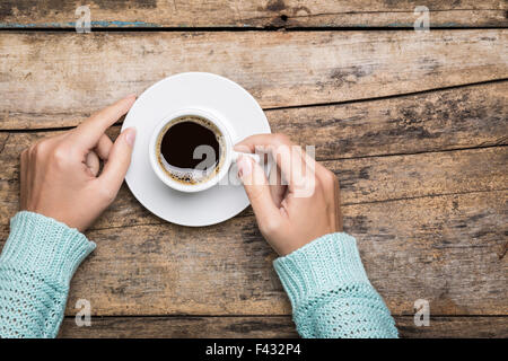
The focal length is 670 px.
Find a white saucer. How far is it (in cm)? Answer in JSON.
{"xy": [172, 103], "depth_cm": 58.8}
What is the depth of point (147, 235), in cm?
62.3
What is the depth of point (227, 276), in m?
0.622
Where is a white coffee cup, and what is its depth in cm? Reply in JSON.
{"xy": [222, 164], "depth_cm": 58.6}
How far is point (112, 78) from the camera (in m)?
0.625
